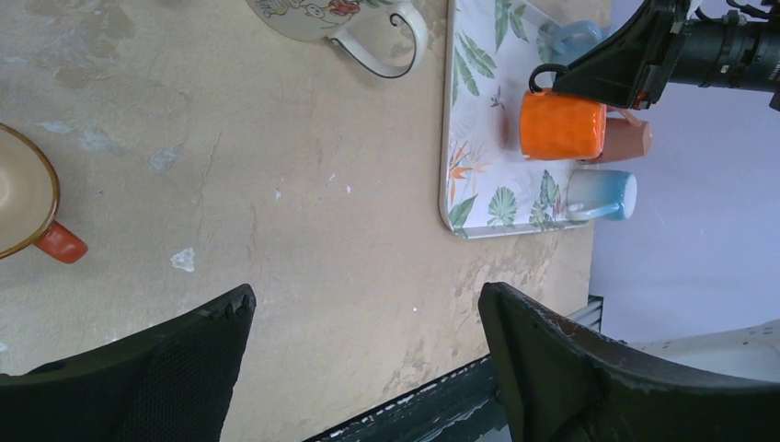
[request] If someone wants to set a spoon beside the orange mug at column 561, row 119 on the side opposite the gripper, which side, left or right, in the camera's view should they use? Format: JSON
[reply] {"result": "right"}
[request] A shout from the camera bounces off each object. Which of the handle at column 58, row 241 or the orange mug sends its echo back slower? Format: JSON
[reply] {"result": "the orange mug"}
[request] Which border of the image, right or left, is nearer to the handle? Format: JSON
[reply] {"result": "left"}
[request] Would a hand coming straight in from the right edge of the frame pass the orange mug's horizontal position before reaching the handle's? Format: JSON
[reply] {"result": "yes"}
